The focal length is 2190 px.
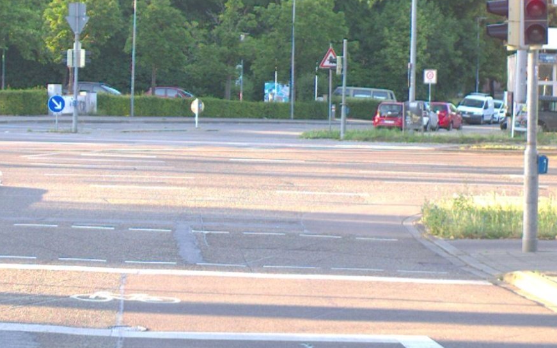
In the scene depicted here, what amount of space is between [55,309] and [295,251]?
773 centimetres

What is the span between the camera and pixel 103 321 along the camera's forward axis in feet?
52.0

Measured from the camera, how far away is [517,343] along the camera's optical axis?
600 inches

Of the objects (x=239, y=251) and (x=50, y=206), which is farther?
(x=50, y=206)

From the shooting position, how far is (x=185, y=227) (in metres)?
26.8

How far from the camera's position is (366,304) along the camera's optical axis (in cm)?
1798

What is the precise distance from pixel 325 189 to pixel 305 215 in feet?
20.9

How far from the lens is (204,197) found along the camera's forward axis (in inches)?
1314

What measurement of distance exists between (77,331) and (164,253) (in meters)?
7.76

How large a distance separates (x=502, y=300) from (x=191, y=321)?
3.69 meters

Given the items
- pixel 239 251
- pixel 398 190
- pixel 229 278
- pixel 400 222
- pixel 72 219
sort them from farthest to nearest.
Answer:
1. pixel 398 190
2. pixel 400 222
3. pixel 72 219
4. pixel 239 251
5. pixel 229 278

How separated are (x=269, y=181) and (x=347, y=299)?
64.4 feet

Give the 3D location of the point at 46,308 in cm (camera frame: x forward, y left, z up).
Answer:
(1665, 177, -101)

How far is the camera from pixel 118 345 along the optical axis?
14274 mm

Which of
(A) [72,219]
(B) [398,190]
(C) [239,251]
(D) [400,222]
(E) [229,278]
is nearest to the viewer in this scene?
(E) [229,278]

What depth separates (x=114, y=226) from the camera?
26466 mm

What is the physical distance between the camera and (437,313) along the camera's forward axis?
1732 centimetres

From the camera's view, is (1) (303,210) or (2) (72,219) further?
(1) (303,210)

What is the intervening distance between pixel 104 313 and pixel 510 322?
3.12 m

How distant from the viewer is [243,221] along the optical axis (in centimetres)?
2842

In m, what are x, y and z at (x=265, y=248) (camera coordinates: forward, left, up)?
(24.38, 0.14, -0.82)

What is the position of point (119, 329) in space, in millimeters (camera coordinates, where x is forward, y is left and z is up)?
(15456, 1118, -1088)
